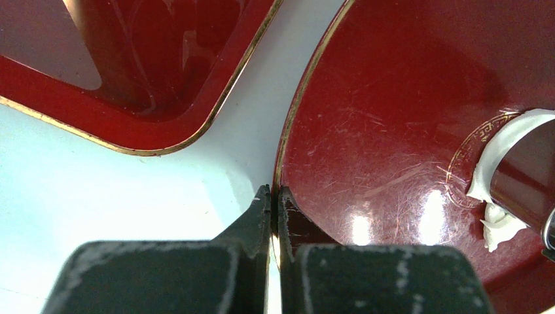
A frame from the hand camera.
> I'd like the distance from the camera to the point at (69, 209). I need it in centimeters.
13.8
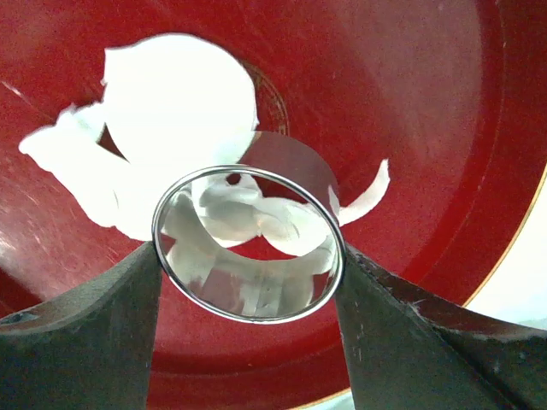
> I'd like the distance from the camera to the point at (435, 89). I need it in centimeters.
17.9
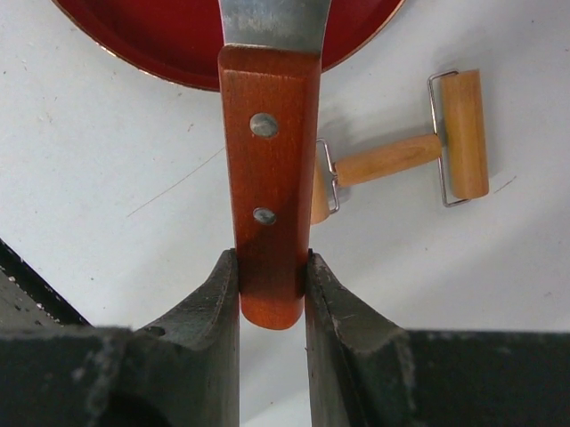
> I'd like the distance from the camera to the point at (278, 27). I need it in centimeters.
9.1
